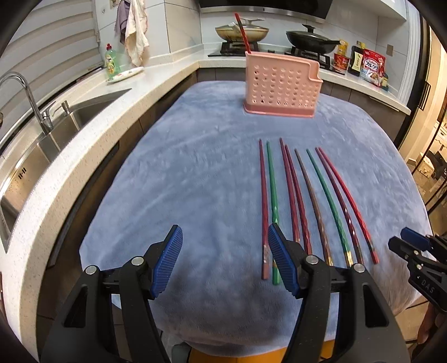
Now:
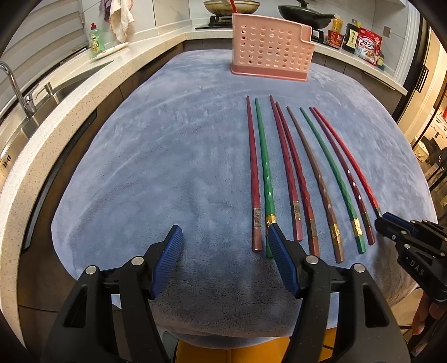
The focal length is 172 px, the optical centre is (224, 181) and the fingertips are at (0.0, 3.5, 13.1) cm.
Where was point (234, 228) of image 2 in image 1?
[247, 261]
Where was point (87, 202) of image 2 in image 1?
[118, 234]
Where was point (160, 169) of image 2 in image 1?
[186, 211]
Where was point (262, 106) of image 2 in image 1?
[273, 150]
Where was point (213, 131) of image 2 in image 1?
[231, 176]
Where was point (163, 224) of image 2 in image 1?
[191, 256]
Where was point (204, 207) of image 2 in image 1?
[224, 244]
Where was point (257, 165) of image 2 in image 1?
[267, 208]
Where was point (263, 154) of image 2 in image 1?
[273, 198]
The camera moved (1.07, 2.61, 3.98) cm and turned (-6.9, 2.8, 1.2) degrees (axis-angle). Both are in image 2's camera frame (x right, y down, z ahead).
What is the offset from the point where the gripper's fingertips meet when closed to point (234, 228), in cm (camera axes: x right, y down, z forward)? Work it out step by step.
In image 1: (247, 261)
Lens distortion: small
Without the rotation = (247, 261) rotated by (6.9, -2.8, -1.2) degrees = (239, 236)
Disparity in y = 236 − 228 = 8 px, too small to triangulate
Depth ≈ 14.8 cm
Right of the camera ≈ 0.9 cm
Down from the camera ≈ 4.2 cm
From the fingertips = (right, down, depth) − fingertips = (0.9, 4.2, 14.8) − (0.0, 3.5, 13.1) = (0.9, 0.7, 1.7) cm
Between the fingers? maybe
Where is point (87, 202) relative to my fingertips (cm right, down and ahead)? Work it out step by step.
In image 1: (118, 234)
Lens distortion: too large to triangulate
Depth ≈ 15.6 cm
Right of the camera ≈ -16.4 cm
Down from the camera ≈ 2.6 cm
From the fingertips = (right, down, depth) − fingertips = (-16.4, 2.6, 15.6) − (0.0, 3.5, 13.1) = (-16.4, -0.9, 2.5) cm
Between the fingers? no
